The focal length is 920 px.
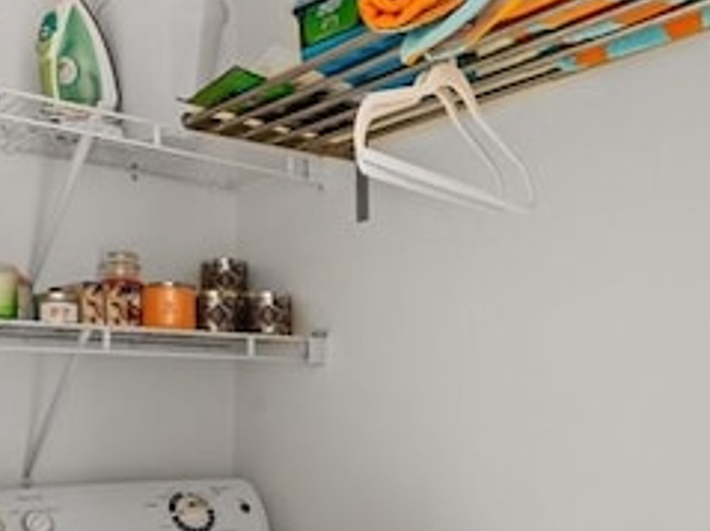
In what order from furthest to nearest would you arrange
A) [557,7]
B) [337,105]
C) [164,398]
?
[164,398] > [337,105] > [557,7]

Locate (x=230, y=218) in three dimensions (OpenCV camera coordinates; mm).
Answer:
(-334, -118, 2415)

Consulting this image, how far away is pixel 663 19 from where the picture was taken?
146 cm

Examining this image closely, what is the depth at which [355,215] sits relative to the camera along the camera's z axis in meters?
2.08

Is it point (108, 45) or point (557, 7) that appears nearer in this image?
point (557, 7)

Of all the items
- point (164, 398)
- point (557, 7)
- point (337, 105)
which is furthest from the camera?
point (164, 398)

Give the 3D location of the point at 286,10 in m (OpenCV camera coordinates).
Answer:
(-0.18, -0.62, 2.39)

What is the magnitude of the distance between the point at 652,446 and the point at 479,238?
0.52 metres

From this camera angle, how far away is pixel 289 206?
2250 millimetres

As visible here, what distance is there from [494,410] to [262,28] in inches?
48.4

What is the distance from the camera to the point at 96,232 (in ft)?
6.95

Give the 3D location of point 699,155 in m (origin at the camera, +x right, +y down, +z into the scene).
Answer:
(0.53, -0.16, 1.54)

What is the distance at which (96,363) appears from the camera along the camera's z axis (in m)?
2.07

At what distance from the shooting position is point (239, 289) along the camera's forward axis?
2142 mm

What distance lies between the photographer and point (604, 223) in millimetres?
1647

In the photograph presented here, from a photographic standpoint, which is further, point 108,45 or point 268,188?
point 268,188

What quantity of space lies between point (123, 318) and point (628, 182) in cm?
97

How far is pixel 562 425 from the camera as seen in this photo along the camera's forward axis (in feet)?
5.40

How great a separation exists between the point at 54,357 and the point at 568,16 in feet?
4.15

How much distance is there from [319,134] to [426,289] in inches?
14.9

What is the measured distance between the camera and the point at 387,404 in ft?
6.43

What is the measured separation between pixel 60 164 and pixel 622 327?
1255 mm
